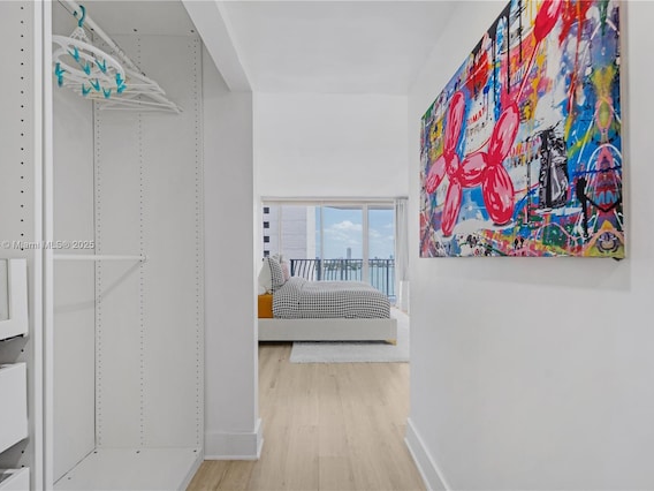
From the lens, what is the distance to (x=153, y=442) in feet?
7.59

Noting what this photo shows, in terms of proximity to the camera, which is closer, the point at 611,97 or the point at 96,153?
the point at 611,97

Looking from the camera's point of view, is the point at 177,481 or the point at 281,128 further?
the point at 281,128

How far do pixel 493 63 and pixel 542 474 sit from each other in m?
1.17

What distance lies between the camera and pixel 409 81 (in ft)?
7.98

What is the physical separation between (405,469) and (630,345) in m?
1.76

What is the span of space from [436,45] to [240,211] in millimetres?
1321

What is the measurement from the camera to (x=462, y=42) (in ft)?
5.43

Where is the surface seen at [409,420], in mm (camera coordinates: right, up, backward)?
(495, -1052, -2525)

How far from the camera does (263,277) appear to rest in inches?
217

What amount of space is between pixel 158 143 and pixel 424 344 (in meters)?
1.83

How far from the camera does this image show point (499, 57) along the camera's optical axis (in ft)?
4.12

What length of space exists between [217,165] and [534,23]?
1737mm

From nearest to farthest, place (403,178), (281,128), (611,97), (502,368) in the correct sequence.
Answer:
(611,97), (502,368), (281,128), (403,178)

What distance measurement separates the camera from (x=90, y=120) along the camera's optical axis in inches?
88.8

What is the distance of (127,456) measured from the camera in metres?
2.22

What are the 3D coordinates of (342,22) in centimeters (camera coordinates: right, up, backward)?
(7, 97, -181)

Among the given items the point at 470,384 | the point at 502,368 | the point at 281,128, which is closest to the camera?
the point at 502,368

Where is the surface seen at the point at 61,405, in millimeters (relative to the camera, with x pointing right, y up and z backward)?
(-1313, -788, -2021)

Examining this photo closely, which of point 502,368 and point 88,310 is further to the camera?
point 88,310

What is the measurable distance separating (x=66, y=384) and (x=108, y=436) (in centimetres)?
46

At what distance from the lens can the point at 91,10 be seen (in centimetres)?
206

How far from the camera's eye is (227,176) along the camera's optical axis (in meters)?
2.36
